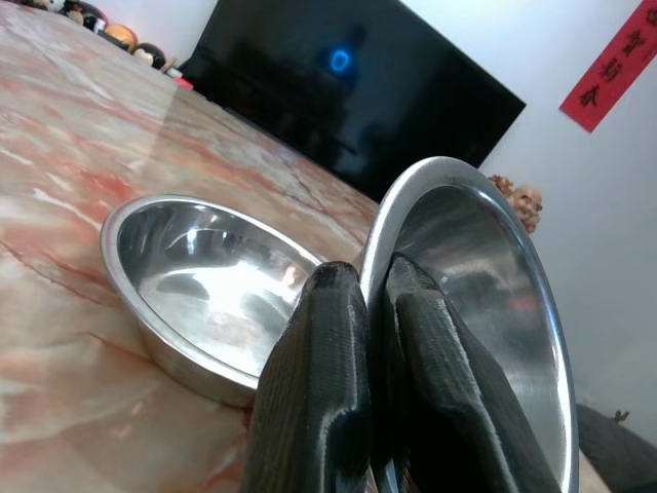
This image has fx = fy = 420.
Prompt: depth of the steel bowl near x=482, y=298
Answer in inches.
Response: It's about 6.9 in away.

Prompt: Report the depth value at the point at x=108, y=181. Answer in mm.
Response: The depth is 339 mm.

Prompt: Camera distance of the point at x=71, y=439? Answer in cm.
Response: I'd say 15.4 cm.

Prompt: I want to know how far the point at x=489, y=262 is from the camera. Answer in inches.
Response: Roughly 6.8 in from the viewpoint.

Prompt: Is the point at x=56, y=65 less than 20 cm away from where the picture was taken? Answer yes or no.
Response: No.

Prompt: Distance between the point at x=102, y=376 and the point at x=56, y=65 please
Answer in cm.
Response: About 50.1 cm.

